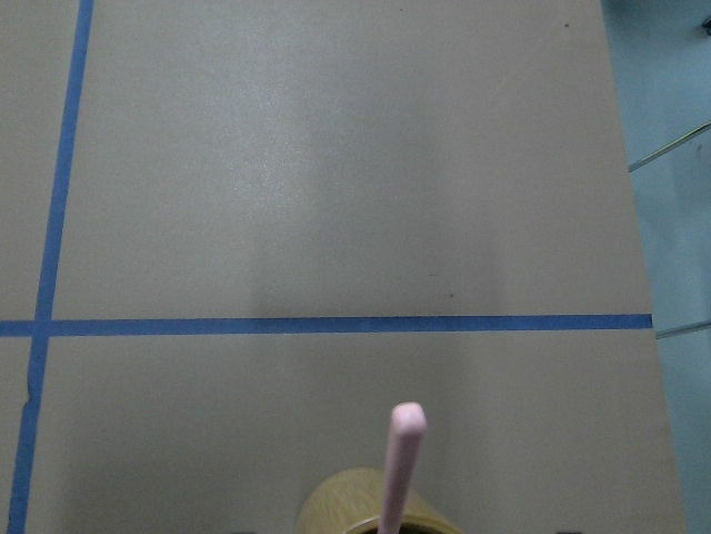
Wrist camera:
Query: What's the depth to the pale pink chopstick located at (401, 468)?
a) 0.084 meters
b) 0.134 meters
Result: b
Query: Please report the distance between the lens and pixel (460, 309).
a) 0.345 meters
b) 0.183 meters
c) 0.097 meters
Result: a
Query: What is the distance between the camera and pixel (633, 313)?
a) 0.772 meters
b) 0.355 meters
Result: b
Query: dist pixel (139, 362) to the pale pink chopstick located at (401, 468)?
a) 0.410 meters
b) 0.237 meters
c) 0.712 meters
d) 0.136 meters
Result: b
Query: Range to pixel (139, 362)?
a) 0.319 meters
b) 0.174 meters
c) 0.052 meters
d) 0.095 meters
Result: a
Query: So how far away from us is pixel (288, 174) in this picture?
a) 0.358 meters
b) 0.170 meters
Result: a
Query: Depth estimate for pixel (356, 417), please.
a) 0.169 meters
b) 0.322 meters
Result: b
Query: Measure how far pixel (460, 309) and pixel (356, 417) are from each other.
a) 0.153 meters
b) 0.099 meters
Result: b
